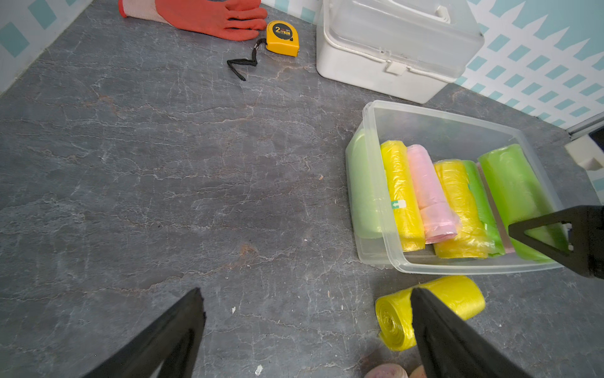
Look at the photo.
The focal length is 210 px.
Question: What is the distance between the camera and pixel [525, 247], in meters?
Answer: 0.270 meters.

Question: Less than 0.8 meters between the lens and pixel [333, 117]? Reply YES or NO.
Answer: YES.

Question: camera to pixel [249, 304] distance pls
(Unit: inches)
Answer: 9.1 inches.

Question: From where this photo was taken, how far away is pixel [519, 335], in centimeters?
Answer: 31.0 centimeters.

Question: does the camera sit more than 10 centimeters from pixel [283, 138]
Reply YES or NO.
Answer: YES.

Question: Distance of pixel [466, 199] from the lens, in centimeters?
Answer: 30.3 centimeters.

